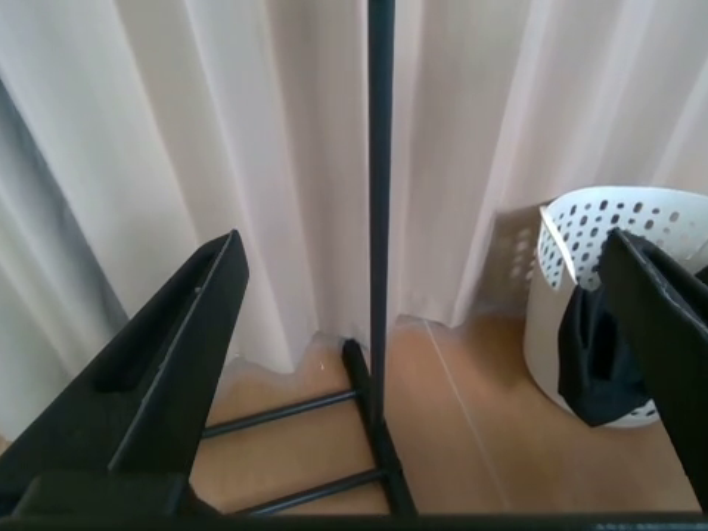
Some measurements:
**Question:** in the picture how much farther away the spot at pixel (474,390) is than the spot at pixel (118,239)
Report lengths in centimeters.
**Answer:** About 28.5 cm

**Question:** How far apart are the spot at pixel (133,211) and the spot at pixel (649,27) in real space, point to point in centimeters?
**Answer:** About 77.8 cm

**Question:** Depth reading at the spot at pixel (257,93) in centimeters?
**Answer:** About 63.0 cm

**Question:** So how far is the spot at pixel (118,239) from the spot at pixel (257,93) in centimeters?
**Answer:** About 27.0 cm

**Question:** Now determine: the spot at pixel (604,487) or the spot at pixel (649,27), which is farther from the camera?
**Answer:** The spot at pixel (604,487)

